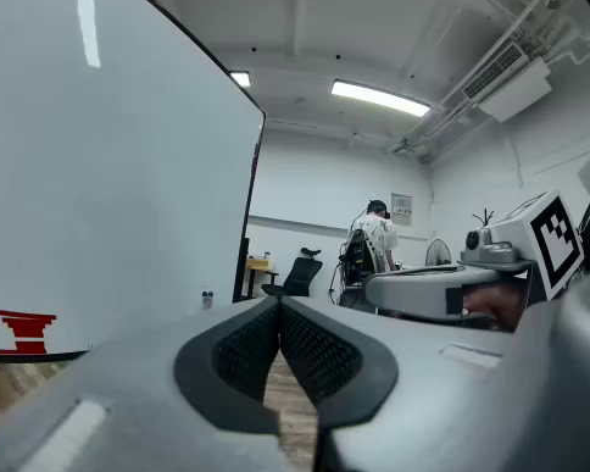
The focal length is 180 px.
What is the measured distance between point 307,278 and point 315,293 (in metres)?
0.508

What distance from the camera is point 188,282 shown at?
50.6cm

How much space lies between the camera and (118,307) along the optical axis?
1.027 ft

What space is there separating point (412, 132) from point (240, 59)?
3102 millimetres

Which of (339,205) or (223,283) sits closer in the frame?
(223,283)

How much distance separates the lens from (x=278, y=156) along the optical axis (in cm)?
309.4

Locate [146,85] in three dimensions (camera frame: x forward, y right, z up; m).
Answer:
(0.265, -0.351, 0.348)

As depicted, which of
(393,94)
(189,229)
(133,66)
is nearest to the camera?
(133,66)

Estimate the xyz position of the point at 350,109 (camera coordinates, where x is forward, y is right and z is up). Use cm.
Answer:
(255.2, 96.5, 204.8)

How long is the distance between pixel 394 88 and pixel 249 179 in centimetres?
275.8

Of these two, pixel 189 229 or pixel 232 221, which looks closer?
pixel 189 229

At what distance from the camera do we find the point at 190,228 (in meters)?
0.491

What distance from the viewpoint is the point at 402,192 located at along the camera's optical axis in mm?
3251

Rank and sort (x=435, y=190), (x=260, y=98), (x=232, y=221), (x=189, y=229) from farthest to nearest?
1. (x=435, y=190)
2. (x=260, y=98)
3. (x=232, y=221)
4. (x=189, y=229)

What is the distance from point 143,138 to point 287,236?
2.816m

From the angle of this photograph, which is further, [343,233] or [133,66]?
[343,233]

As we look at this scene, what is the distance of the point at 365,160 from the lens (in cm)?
319.4

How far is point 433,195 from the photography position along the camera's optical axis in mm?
3214

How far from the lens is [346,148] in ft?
10.402

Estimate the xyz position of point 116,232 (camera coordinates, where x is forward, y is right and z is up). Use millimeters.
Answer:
(297, -385, -7)

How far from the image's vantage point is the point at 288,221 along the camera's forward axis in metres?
3.103

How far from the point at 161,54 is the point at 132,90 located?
5.75 inches

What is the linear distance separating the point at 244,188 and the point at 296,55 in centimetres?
237.3
